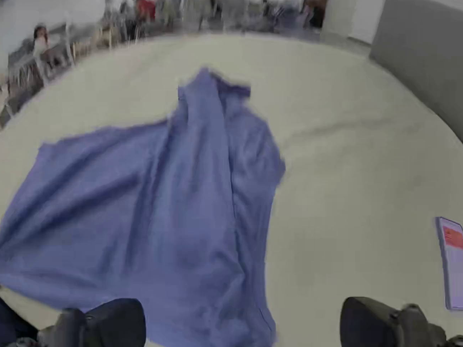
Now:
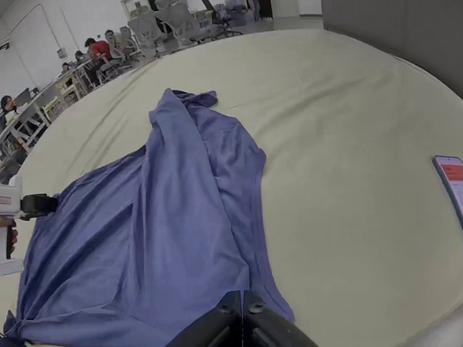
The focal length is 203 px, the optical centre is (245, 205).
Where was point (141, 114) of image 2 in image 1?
[171, 85]
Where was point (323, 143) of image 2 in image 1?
[342, 173]
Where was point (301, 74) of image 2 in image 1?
[337, 97]
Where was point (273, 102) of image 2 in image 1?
[305, 116]
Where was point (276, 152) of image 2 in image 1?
[296, 167]
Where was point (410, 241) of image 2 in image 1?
[394, 289]
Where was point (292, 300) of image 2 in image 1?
[275, 315]
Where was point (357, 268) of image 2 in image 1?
[341, 301]
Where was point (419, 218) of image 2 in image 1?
[407, 271]
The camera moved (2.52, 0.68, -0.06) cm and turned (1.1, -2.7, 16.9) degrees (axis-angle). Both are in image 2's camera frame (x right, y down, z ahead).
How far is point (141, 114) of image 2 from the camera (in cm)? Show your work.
Match in image 1: (171, 85)
Lens distortion: too large to triangulate
Estimated depth ≈ 49.2 cm
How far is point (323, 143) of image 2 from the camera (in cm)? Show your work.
Match in image 1: (342, 173)
Lens distortion: too large to triangulate
Estimated depth ≈ 29.3 cm
